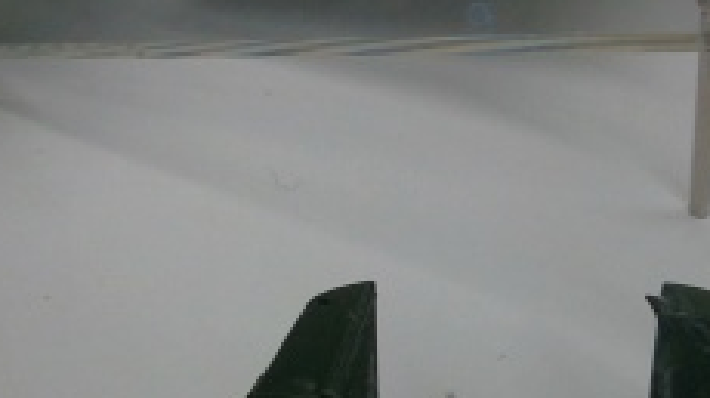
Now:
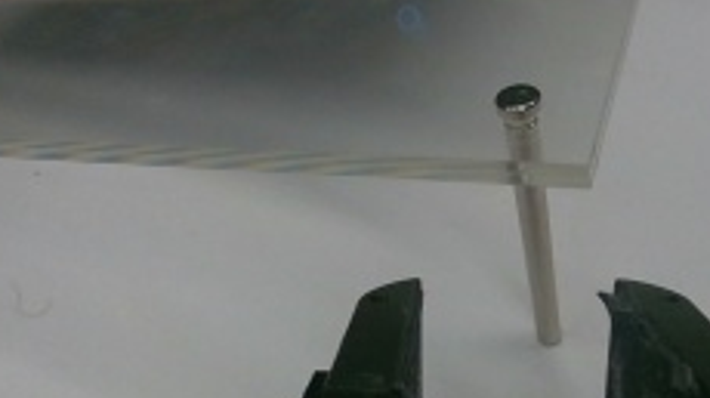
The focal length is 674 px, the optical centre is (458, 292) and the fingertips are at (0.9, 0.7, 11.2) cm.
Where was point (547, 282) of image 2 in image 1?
[707, 159]
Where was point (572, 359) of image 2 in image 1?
out of view
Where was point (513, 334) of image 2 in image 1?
[666, 210]
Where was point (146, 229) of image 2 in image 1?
[365, 132]
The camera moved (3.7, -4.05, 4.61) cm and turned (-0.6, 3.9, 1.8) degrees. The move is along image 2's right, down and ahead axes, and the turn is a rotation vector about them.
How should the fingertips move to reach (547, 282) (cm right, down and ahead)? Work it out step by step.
Match in image 1: (707, 159)
Lens distortion: small
Corrected for the turn = (707, 159) rotated by (0.6, -3.9, -1.8) degrees = (652, 148)
Disparity in y = 148 - 282 = -134 px
Pixels from centre = 148 - 292 = -144 px
Depth = (focal length * move down - pixels from centre * move ahead) / disparity = (674 * (-4.05) - (-144) * 4.61) / (-134) = (-2729.7 - (-663.84)) / (-134) = -2065.86 / (-134) = 15.4 cm
Right of the camera = (x - centre x) * depth / focal length = (547 - 458) * 15.4 / 674 = 2.0 cm
Down from the camera = (y - centre y) * depth / focal length = (282 - 292) * 15.4 / 674 = -0.2 cm
From the fingertips = (right, down, depth) - fingertips = (2.0, -0.2, 15.4) - (0.9, 0.7, 11.2) = (1.1, -0.9, 4.2) cm
Between the fingers? no
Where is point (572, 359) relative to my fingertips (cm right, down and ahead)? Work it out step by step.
Match in image 1: out of view, so can't triangulate
Depth by eye ~ 16.2 cm
Right of the camera = (x - centre x) * depth / focal length = (572 - 458) * 16.2 / 674 = 2.7 cm
Down from the camera = (y - centre y) * depth / focal length = (359 - 292) * 16.2 / 674 = 1.6 cm
From the fingertips = (right, down, depth) - fingertips = (2.7, 1.6, 16.2) - (0.9, 0.7, 11.2) = (1.8, 0.9, 5.0) cm
Between the fingers? no
